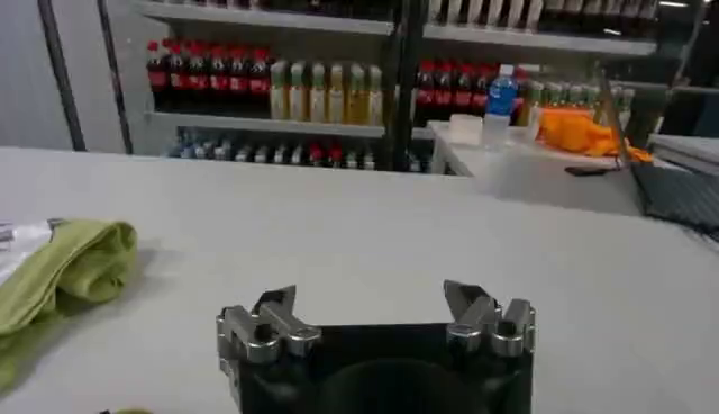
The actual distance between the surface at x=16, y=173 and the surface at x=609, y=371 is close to 84.5 centimetres.
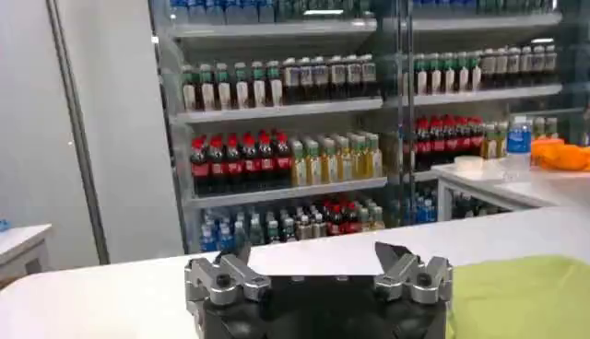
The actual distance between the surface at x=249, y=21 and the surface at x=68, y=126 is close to 122.9 centimetres.
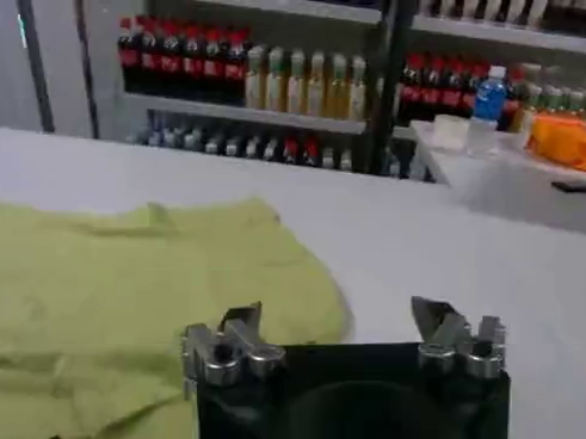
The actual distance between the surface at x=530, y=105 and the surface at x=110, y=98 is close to 151.3 centimetres.
